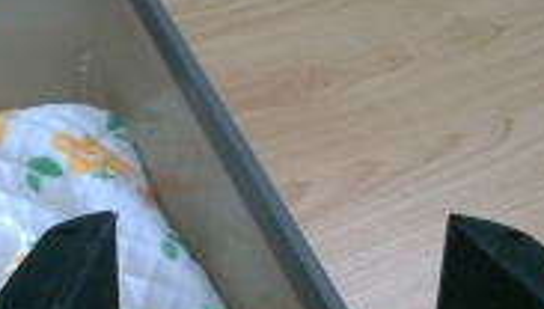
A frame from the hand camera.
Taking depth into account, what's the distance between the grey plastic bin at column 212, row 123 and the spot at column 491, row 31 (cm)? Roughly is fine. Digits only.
25
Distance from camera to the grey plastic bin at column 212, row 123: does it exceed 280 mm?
nope
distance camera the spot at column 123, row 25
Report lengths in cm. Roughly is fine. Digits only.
24
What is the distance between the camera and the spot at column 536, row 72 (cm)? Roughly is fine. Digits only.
36
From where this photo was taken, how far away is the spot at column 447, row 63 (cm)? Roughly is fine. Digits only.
36
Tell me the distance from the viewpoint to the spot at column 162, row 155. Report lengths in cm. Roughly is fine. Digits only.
24
